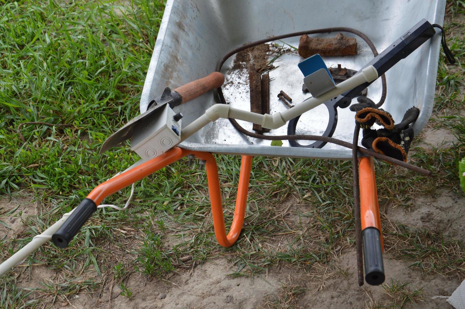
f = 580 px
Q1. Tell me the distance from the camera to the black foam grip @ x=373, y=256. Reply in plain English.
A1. The black foam grip @ x=373, y=256 sits about 1.01 meters away.

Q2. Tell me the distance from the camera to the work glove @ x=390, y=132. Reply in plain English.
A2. The work glove @ x=390, y=132 sits about 1.26 meters away.

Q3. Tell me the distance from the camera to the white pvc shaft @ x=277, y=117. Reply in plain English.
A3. The white pvc shaft @ x=277, y=117 sits about 1.21 meters away.

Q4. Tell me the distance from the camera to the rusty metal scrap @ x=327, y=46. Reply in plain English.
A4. The rusty metal scrap @ x=327, y=46 sits about 1.66 meters away.

